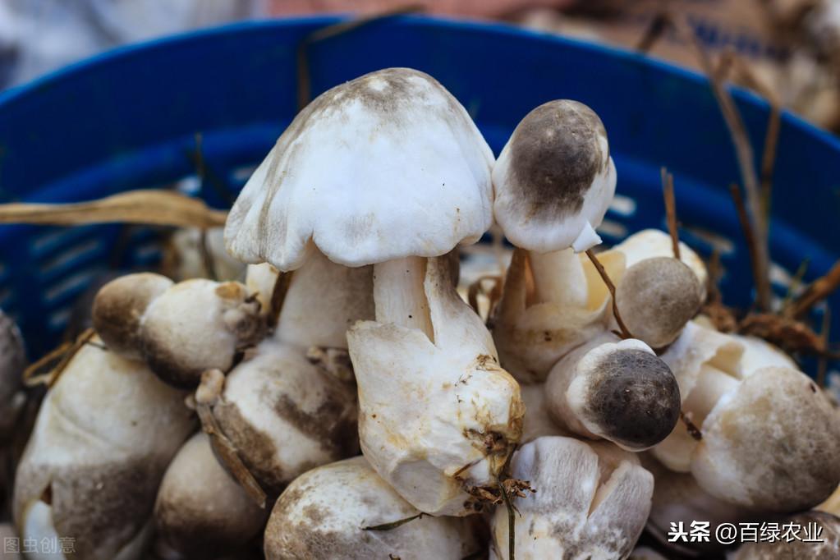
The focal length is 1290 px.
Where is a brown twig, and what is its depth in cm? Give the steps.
Pixel: (743, 162)
Opposite edges: (683, 19), (768, 308)
Apparent size = √((768 − 683)² + (308 − 19)²) = 301 px
True size ≈ 10.9 cm
Depth = focal length × true size / apparent size = 1290 × 10.9 / 301 = 46.7 cm
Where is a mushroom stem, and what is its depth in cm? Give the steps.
Pixel: (323, 303)
Opposite edges: (280, 341), (369, 267)
Apparent size = √((369 − 280)² + (341 − 267)²) = 116 px
True size ≈ 3.3 cm
Depth = focal length × true size / apparent size = 1290 × 3.3 / 116 = 36.7 cm
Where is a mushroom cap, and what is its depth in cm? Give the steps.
Pixel: (368, 179)
Opposite edges: (227, 227), (481, 139)
Apparent size = √((481 − 227)² + (227 − 139)²) = 269 px
True size ≈ 6.5 cm
Depth = focal length × true size / apparent size = 1290 × 6.5 / 269 = 31.2 cm
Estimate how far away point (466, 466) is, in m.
0.32
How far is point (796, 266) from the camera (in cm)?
48.7
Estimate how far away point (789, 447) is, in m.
0.34
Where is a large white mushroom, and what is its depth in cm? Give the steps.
Pixel: (397, 219)
Opposite edges: (342, 84), (464, 511)
Apparent size = √((464 − 342)² + (511 − 84)²) = 444 px
True size ≈ 11.0 cm
Depth = focal length × true size / apparent size = 1290 × 11.0 / 444 = 32.0 cm
